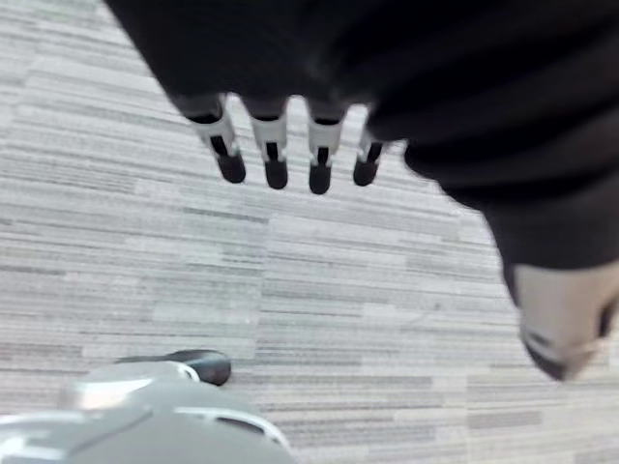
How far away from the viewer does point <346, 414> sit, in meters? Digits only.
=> 0.609
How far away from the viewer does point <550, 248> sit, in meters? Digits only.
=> 0.116
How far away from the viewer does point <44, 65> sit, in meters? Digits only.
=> 0.590
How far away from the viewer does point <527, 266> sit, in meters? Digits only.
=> 0.129
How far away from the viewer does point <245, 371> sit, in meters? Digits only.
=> 0.579
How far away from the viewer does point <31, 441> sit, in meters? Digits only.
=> 0.154
